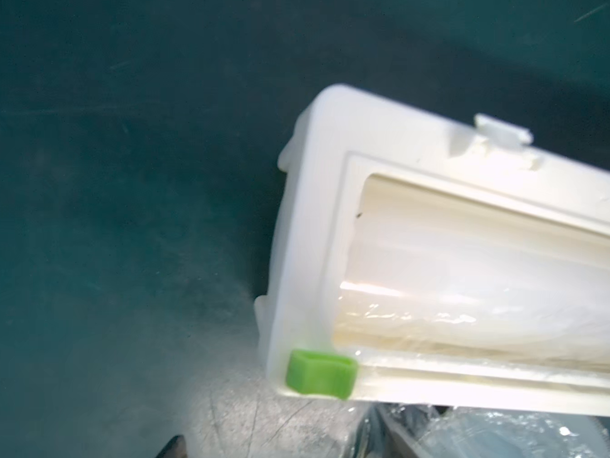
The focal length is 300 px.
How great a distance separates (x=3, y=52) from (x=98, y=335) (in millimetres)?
130

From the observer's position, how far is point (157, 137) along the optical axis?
5.97 inches

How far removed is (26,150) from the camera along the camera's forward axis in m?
0.139

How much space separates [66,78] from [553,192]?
0.210m

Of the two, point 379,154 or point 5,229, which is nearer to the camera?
point 379,154

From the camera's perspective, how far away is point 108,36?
0.470ft

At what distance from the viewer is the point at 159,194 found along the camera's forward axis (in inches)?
6.07

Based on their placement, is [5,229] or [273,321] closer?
[273,321]

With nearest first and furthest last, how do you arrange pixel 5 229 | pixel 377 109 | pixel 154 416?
1. pixel 377 109
2. pixel 5 229
3. pixel 154 416

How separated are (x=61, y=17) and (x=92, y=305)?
127mm

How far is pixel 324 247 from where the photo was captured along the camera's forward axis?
10.2 cm

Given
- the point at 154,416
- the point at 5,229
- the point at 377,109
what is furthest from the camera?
the point at 154,416

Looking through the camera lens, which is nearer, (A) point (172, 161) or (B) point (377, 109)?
(B) point (377, 109)

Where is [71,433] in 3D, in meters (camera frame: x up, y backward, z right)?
(-0.107, -0.154, -0.132)

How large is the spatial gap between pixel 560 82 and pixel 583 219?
0.385 feet

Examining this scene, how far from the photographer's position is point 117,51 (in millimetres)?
145

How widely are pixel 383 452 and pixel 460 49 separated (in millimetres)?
193

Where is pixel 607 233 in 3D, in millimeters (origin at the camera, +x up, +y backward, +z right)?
(-2, -133, 123)

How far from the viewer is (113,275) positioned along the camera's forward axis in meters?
0.152

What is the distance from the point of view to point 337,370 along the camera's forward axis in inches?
4.00

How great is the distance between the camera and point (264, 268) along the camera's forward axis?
171 millimetres

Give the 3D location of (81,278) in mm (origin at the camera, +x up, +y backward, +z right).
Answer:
(-24, -149, -116)
